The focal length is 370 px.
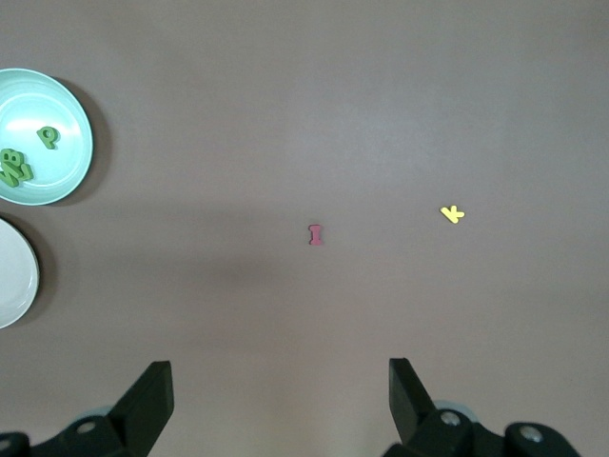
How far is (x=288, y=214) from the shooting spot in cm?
58.9

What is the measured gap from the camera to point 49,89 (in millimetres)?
546

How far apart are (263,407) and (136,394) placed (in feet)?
1.921

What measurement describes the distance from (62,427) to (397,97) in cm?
80.2

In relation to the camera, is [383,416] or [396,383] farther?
[383,416]

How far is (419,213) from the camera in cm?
58.9

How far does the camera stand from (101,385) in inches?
25.09

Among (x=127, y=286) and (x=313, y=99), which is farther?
(x=127, y=286)

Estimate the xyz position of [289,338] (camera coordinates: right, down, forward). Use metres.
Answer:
(-0.028, 0.184, 0.623)

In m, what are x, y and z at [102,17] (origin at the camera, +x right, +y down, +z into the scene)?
(-0.303, -0.315, 0.541)

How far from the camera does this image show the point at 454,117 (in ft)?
1.851

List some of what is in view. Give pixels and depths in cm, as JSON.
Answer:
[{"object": "green plate", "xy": [29, 100], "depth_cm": 55.4}]

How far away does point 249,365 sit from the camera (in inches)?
24.85

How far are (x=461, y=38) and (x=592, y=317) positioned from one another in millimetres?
507

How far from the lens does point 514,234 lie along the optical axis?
1.949ft

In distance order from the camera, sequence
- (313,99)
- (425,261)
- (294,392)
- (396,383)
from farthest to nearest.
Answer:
(294,392) > (425,261) > (313,99) > (396,383)

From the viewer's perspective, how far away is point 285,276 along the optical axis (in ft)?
1.987

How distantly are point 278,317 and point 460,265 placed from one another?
1.025 ft
